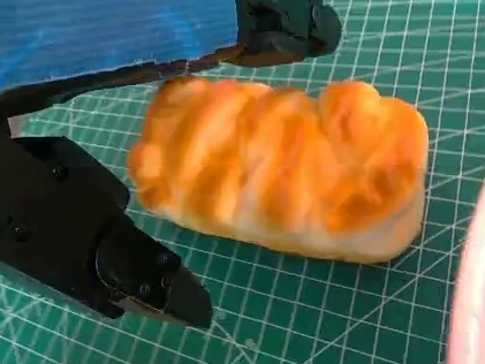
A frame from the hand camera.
Edge to edge, the bread at pixel 281,171 spans 55 mm.
The bread at pixel 281,171 sits 144 mm from the camera.
The true length of the bread at pixel 281,171, not its pixel size, is 102 mm.
